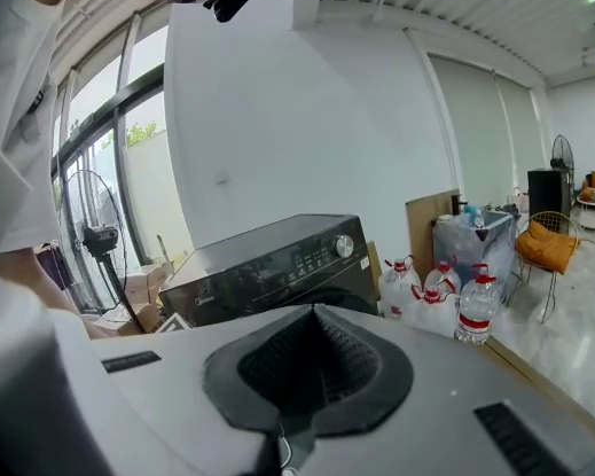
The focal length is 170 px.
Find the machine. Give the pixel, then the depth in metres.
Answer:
[278, 259], 0.423 metres

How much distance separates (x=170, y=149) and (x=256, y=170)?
0.763 m

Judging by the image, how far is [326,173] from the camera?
46.22 inches

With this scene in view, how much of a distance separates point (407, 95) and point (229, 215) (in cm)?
177.5

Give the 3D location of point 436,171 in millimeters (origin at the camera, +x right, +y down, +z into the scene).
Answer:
(1202, -557, 1156)

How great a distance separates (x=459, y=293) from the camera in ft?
2.825

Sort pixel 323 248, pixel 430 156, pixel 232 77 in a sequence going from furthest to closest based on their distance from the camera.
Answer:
pixel 430 156 > pixel 232 77 > pixel 323 248

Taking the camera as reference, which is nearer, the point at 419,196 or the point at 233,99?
the point at 233,99

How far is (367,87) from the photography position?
992mm

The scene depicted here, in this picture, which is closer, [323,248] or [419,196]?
[323,248]

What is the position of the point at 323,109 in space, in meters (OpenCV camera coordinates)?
(0.179, -0.936, 1.050)

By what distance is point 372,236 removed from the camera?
4.242 feet

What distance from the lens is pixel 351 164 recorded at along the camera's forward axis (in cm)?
115.5

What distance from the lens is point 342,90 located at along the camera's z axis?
39.53 inches

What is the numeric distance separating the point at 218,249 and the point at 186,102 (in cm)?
132.5

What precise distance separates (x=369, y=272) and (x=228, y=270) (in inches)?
17.64

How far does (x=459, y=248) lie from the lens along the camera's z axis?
95.2 cm

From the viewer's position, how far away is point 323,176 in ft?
3.867
